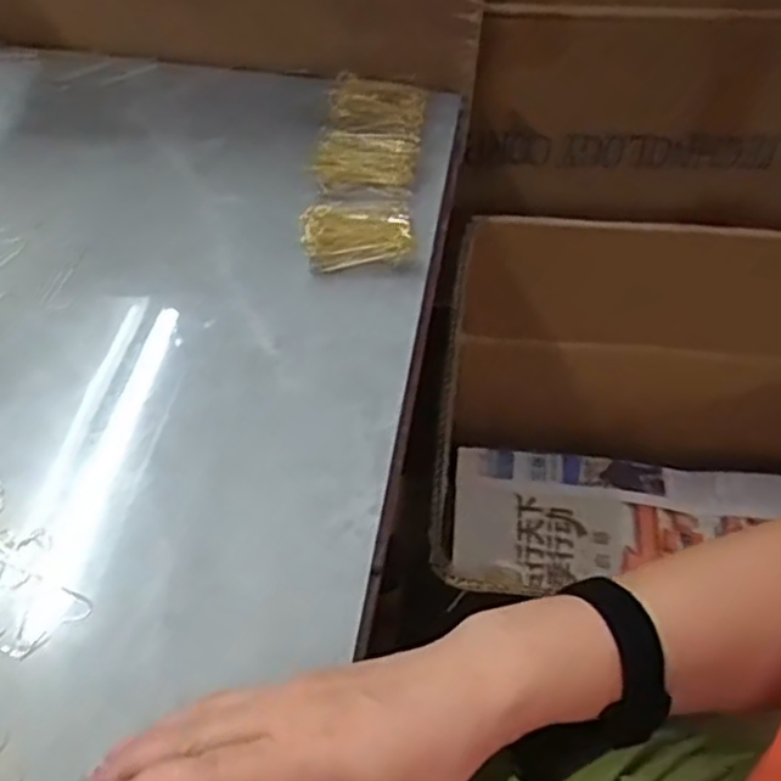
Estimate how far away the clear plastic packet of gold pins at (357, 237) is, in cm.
55.5
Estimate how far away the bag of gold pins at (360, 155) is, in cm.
59.4
